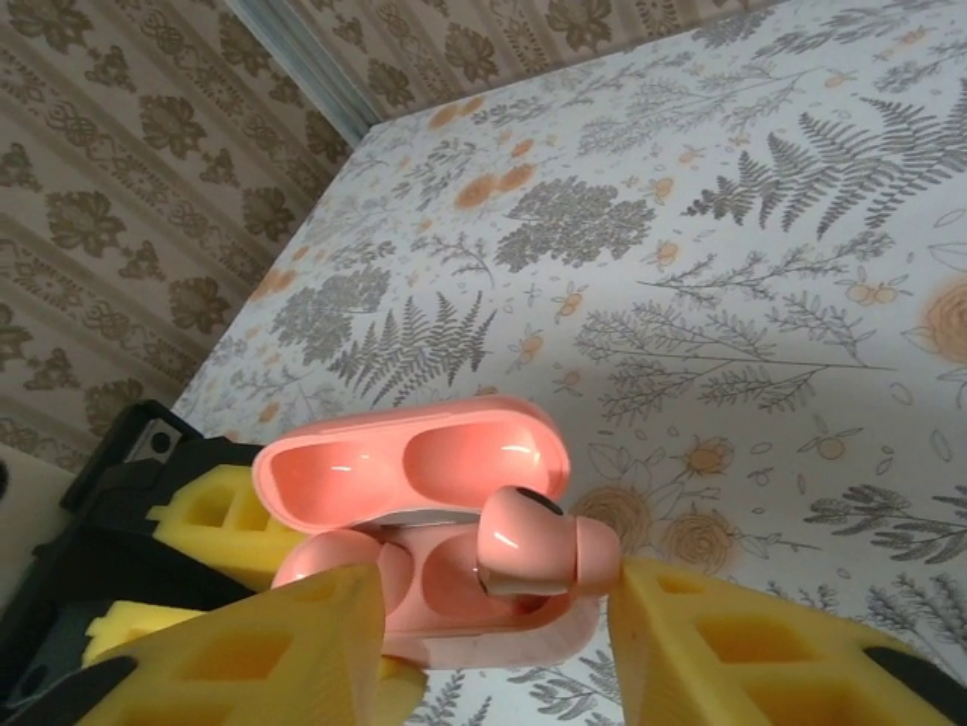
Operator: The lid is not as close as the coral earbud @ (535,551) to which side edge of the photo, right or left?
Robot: Right
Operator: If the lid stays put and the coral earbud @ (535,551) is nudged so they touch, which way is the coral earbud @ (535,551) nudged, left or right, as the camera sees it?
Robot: Left
